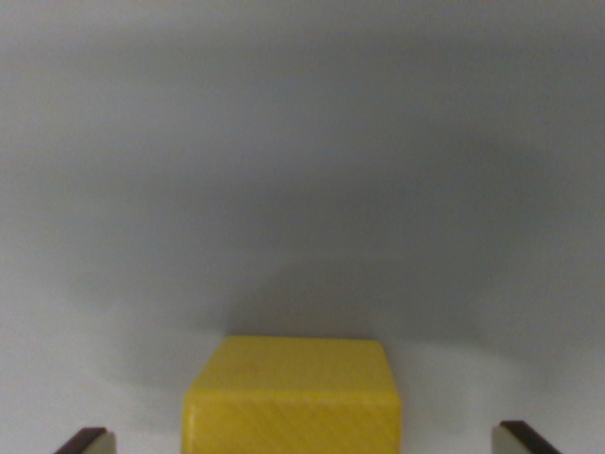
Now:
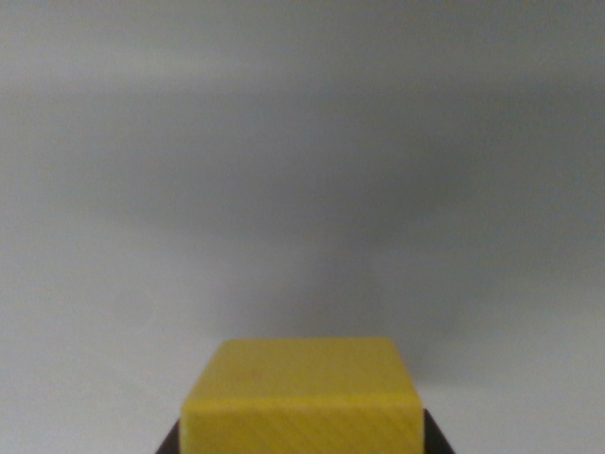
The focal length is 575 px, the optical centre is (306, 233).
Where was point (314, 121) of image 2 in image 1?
[301, 81]
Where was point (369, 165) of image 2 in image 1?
[365, 132]
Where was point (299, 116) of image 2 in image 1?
[283, 76]
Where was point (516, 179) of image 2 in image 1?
[537, 149]
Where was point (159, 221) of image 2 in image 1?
[120, 199]
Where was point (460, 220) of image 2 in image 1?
[472, 198]
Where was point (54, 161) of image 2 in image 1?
out of view
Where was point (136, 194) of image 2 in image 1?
[94, 167]
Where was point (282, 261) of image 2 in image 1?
[264, 246]
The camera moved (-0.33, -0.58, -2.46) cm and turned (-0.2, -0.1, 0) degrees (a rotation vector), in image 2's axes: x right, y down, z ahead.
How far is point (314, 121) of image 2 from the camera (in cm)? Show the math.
In image 1: (301, 81)
Lens distortion: small
Corrected for the turn = (301, 81) rotated by (0.2, 0.1, 0) degrees = (302, 79)
Disparity in y = 79 − 121 = -42 px
Pixels from centre = 79 − 233 = -154 px
Depth = (focal length × move down − pixels from centre × move ahead) / disparity = (575 × (-0.58) − (-154) × (-2.46)) / (-42) = (-333.5 − 378.84) / (-42) = -712.34 / (-42) = 17.0 cm
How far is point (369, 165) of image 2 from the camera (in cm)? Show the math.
In image 1: (365, 132)
Lens distortion: small
Corrected for the turn = (365, 132) rotated by (0.2, 0.1, 0) degrees = (366, 130)
Disparity in y = 130 − 165 = -35 px
Pixels from centre = 130 − 233 = -103 px
Depth = (focal length × move down − pixels from centre × move ahead) / disparity = (575 × (-0.58) − (-103) × (-2.46)) / (-35) = (-333.5 − 253.38) / (-35) = -586.88 / (-35) = 16.8 cm
